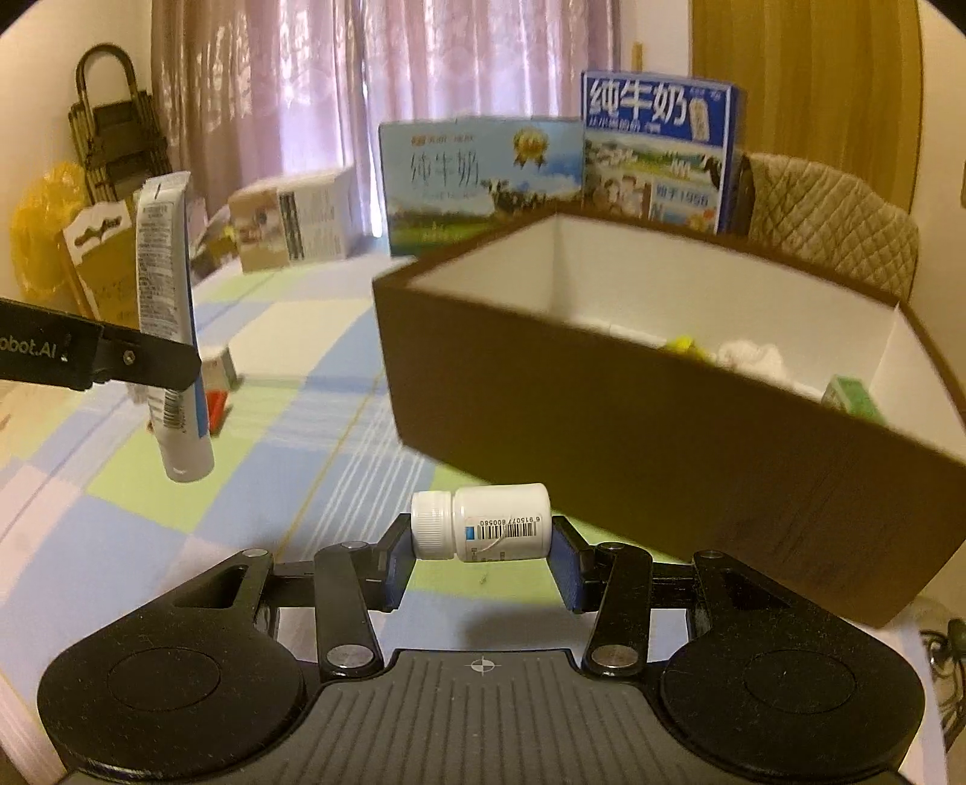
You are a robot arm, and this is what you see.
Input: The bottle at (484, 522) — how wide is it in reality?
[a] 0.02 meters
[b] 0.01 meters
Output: [a] 0.02 meters
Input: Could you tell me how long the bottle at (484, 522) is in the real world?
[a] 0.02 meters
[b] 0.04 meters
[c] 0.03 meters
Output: [b] 0.04 meters
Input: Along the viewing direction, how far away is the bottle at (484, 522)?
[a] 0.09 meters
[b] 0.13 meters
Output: [b] 0.13 meters
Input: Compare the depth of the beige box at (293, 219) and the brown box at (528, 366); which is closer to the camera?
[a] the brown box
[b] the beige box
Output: [a] the brown box
